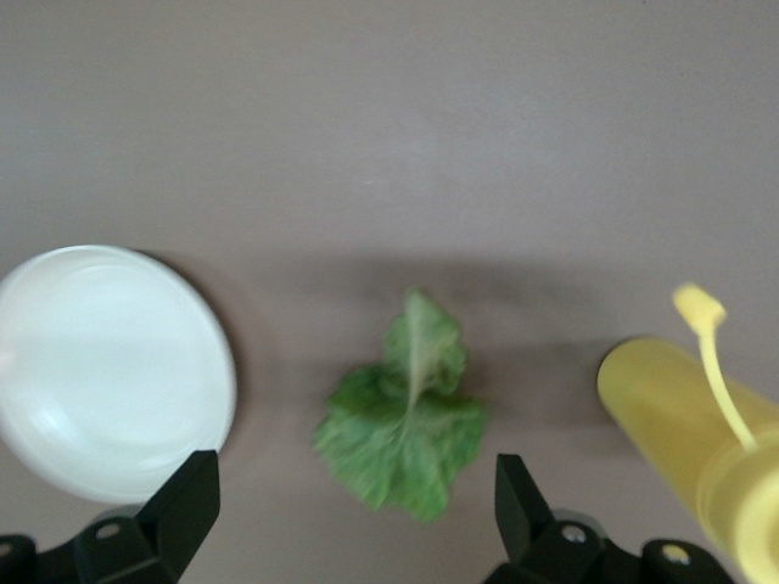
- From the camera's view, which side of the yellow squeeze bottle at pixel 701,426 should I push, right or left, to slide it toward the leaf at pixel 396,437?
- Right.
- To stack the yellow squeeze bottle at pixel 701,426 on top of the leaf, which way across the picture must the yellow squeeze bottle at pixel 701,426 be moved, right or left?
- Left.
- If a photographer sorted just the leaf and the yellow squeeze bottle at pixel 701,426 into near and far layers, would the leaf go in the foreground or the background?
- The background.
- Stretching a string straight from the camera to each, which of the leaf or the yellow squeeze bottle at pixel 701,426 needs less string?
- The yellow squeeze bottle.
